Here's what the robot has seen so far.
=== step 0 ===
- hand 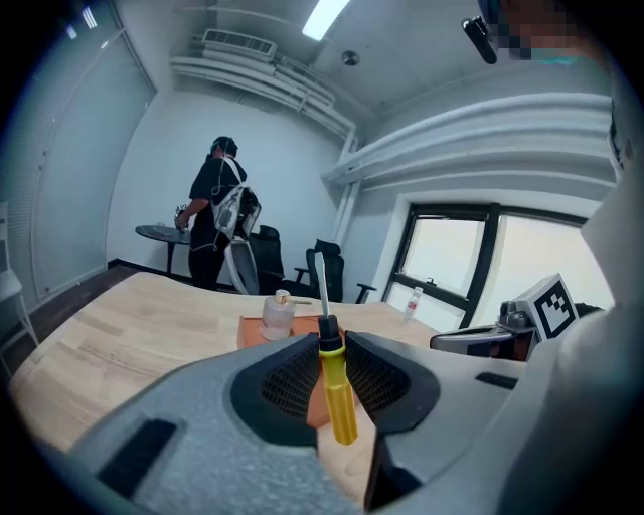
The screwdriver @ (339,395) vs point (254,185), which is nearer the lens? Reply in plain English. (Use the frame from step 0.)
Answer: The closer one is the screwdriver @ (339,395).
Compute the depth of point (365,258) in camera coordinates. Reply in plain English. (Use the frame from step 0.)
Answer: Maybe 1.75m.
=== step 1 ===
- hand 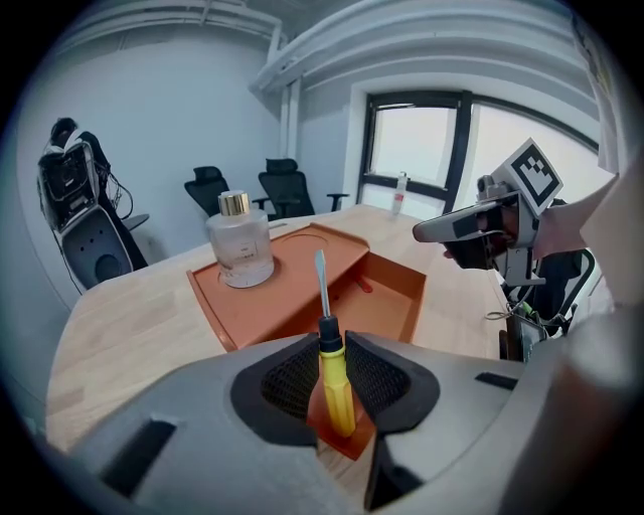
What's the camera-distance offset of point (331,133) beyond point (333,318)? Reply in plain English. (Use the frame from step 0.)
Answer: Roughly 1.95m farther from the camera.
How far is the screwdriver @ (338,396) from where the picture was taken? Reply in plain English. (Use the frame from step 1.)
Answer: Roughly 0.09m.
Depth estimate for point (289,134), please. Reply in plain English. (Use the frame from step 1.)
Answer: It's 1.35m away.
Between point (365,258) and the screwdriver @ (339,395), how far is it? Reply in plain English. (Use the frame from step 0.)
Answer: About 1.72m.
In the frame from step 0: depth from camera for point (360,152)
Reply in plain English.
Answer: Its depth is about 1.36m.
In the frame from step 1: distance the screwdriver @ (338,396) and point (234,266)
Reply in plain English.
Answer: Best guess: 0.15m.
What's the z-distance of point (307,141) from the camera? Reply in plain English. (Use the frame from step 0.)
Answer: Roughly 1.93m.
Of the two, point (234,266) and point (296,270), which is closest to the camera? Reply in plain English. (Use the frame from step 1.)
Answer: Point (234,266) is closer to the camera.
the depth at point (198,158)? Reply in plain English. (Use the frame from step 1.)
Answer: Its depth is about 1.15m.
